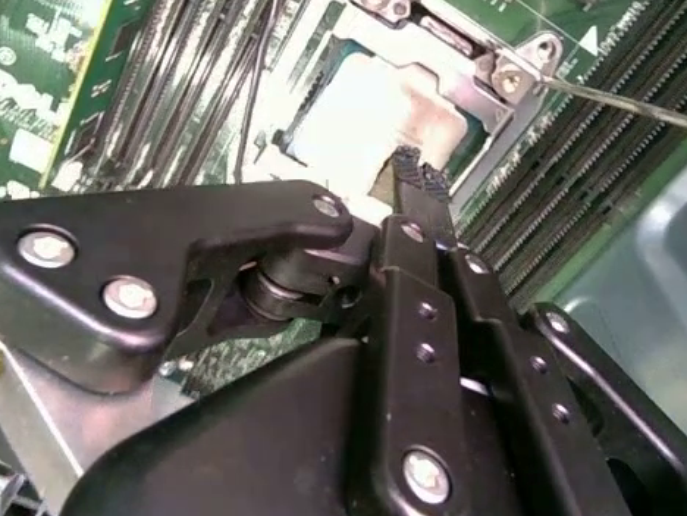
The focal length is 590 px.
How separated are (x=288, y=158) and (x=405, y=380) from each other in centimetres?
12.2

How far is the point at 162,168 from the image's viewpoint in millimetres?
192

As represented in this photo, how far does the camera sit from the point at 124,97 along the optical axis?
178 mm

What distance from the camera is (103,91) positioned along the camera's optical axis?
0.17 m

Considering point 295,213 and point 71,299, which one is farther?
point 295,213

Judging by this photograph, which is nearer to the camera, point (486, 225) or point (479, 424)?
point (479, 424)

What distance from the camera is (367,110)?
173mm

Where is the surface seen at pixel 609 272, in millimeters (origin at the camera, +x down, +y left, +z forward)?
(5, -92, 197)

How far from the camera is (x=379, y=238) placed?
0.380 feet

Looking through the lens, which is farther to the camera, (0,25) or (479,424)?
(0,25)

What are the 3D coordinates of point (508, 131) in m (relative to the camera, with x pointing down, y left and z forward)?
(-0.039, -0.052, 0.179)

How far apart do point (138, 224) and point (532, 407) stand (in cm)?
6.1

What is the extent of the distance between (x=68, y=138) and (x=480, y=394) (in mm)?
132

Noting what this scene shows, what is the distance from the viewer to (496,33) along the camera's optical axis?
0.17 m

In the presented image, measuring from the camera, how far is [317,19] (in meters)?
0.16

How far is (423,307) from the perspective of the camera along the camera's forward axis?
9.4cm

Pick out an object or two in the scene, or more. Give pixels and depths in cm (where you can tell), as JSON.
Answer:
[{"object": "thin wire lever", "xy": [629, 102]}, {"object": "cpu", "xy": [357, 115], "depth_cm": 17.4}]

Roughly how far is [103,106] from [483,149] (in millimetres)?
116
